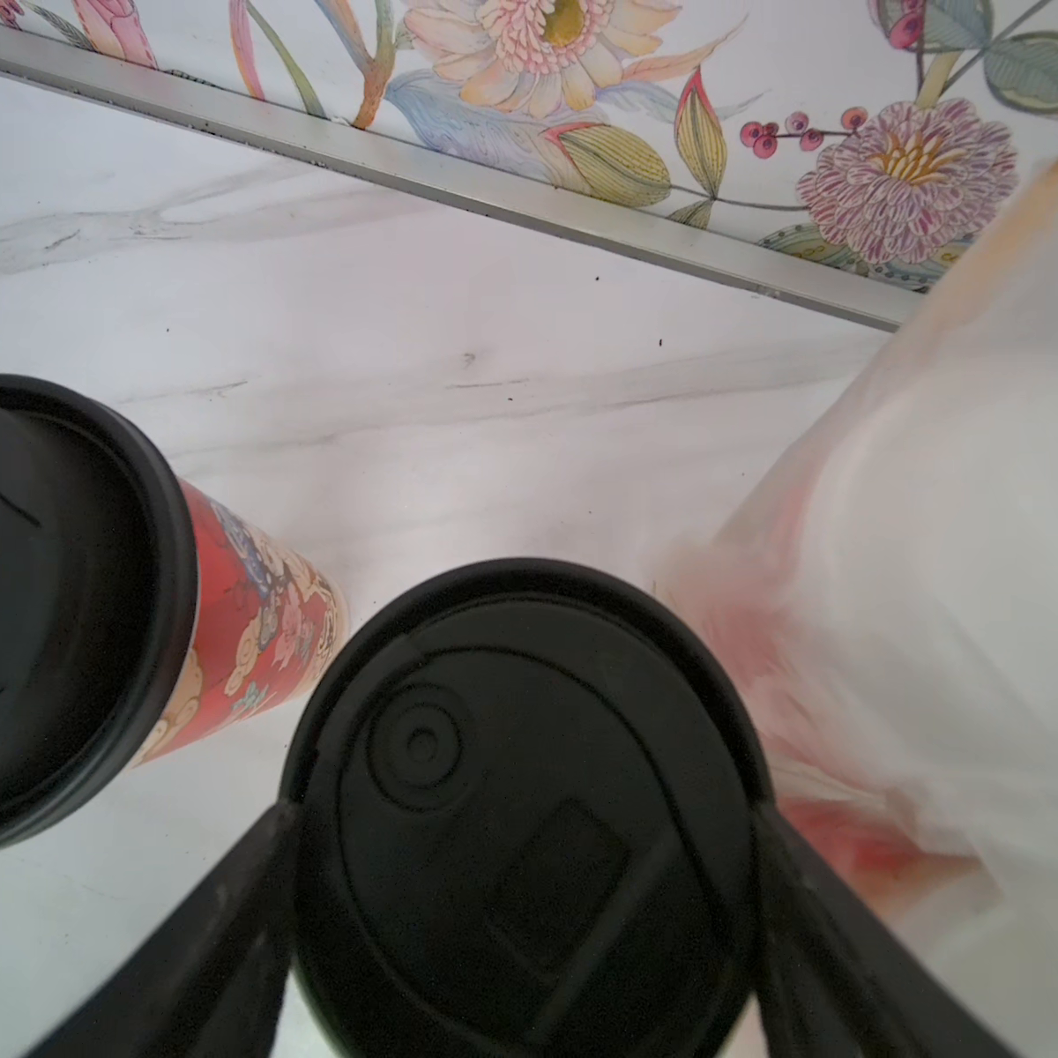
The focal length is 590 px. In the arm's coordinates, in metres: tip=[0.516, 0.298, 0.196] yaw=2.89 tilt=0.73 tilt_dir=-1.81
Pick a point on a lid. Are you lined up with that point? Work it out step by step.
Lid: at (529, 769)
Where the gripper would land if lowered straight down: (522, 844)
Offset right in the image ≈ 0.001 m
Offset up in the image ≈ 0.012 m
Image right, in the arm's axes = (cos(yaw), sin(yaw)) = (cos(2.89), sin(2.89)) = (-0.969, 0.249)
Image up, in the arm's axes = (-sin(yaw), cos(yaw)) = (-0.249, -0.969)
Move = offset right × image right + offset up × image up = 0.001 × (-0.969, 0.249) + 0.012 × (-0.249, -0.969) = (-0.004, -0.011) m
New position = tip + move = (0.516, 0.298) + (-0.004, -0.011) = (0.512, 0.287) m
Distance to move = √((-0.004)² + (-0.011)²) = 0.012 m
Lined up (within 0.02 m)? 0.012 < 0.02, so yes
